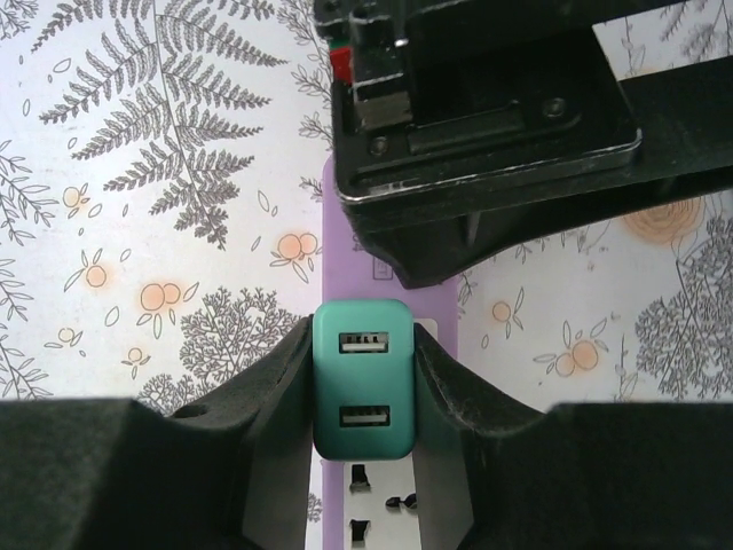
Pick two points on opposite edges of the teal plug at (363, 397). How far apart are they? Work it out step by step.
Physical size ~ 4.2 cm
Edge pixels: (362, 299), (365, 459)
Size in the image = sqrt((365 - 362)**2 + (459 - 299)**2) = 160 px
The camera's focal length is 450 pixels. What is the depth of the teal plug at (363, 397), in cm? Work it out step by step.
Depth = focal length * physical size / size in the image = 450 * 4.2 / 160 = 11.8 cm
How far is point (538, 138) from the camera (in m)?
0.075
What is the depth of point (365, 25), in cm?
7.4
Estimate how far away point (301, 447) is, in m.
0.113
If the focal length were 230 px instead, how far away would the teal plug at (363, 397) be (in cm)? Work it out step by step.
Depth = focal length * physical size / size in the image = 230 * 4.2 / 160 = 6.0 cm
